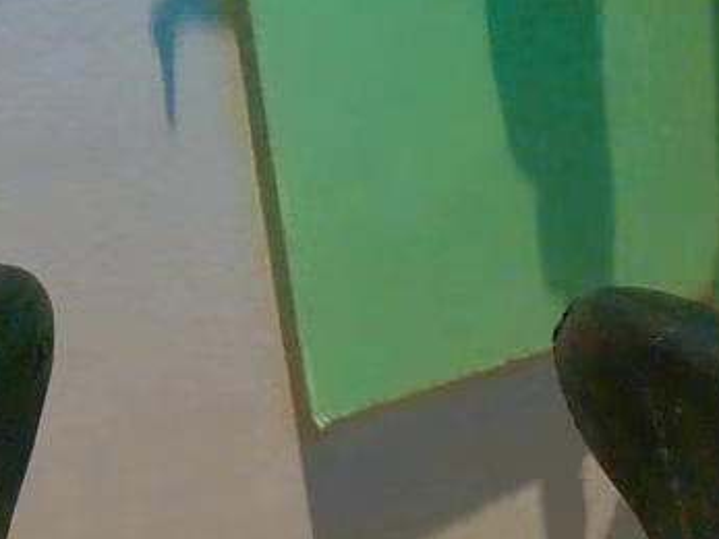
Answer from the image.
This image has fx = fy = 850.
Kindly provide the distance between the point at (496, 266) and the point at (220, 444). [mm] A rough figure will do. It comes to 125 mm.
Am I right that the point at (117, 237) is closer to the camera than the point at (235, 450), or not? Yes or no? yes
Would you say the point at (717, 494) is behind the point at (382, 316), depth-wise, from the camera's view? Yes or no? no
